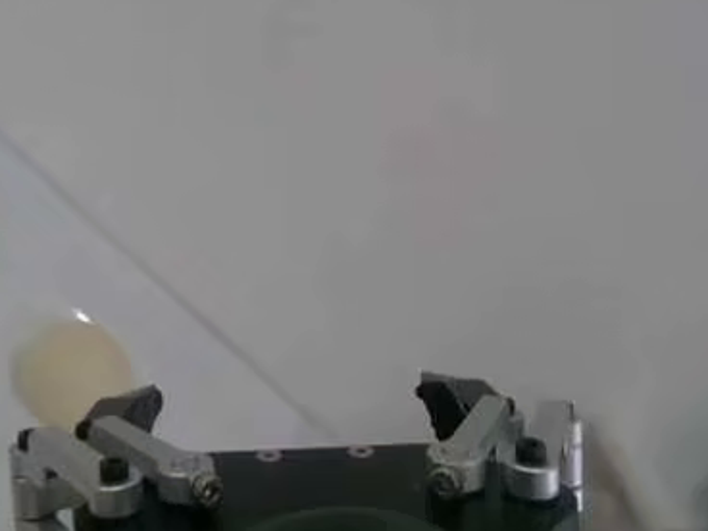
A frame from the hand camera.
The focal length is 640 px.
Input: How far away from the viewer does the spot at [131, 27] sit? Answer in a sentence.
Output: It's roughly 55.4cm from the lens.
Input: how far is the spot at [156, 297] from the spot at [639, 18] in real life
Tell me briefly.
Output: ~48.9cm
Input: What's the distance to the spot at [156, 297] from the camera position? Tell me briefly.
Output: Maybe 61.6cm.
